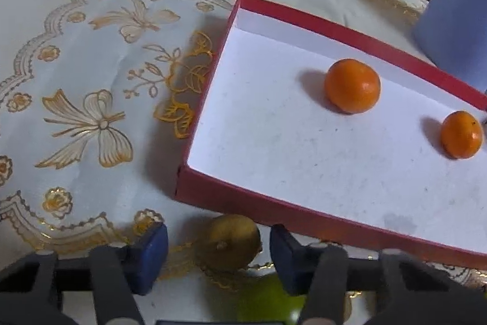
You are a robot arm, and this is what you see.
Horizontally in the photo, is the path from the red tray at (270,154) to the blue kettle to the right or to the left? right
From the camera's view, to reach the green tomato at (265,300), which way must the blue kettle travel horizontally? left
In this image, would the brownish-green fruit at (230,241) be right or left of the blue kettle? left
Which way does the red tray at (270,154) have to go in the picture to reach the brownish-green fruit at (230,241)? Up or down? down
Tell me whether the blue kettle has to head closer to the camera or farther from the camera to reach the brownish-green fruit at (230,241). closer
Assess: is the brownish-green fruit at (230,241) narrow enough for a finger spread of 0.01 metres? no
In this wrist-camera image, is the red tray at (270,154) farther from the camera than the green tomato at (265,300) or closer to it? farther
